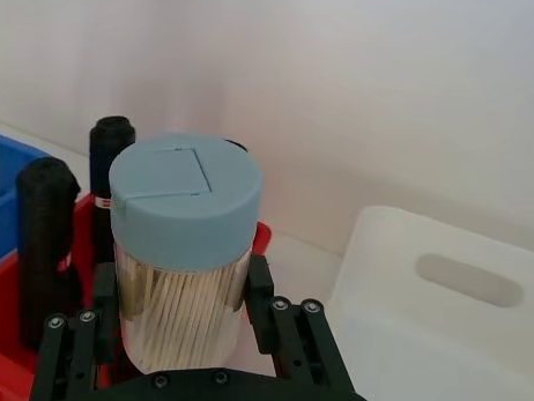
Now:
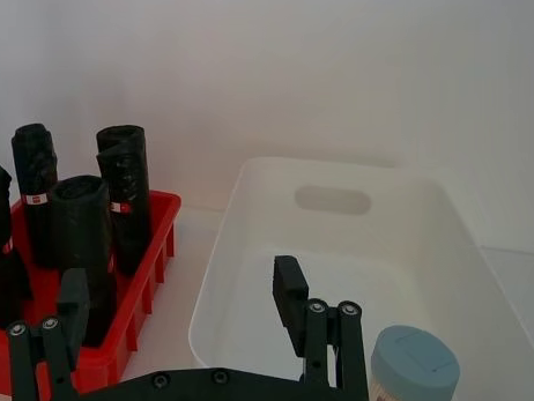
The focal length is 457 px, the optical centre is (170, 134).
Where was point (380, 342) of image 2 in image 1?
out of view
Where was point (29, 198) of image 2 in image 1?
[99, 200]
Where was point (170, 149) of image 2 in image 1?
[266, 163]
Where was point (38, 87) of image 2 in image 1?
[130, 64]
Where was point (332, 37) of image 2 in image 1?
[516, 72]
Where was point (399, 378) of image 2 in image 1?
out of view
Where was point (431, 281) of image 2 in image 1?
out of view
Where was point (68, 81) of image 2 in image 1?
[164, 64]
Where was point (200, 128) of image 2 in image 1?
[307, 148]
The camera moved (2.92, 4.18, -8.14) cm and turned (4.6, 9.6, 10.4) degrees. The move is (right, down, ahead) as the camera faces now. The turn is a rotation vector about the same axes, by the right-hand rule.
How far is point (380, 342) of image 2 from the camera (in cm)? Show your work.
Same point in image 1: out of view, so can't triangulate
Depth by eye ≈ 29.9 cm
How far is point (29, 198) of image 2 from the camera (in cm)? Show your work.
Same point in image 1: (99, 200)
Lens distortion: small
Corrected for the turn = (99, 200) rotated by (-4.6, -9.6, -10.4) degrees = (34, 261)
Disparity in y = 261 - 198 = 63 px
Pixels from centre = 261 - 134 = 127 px
Depth = (focal length * move down - pixels from centre * move ahead) / disparity = (457 * 4.18 - 127 * (-8.14)) / 63 = (1910.26 - (-1033.78)) / 63 = 2944.04 / 63 = 46.7 cm
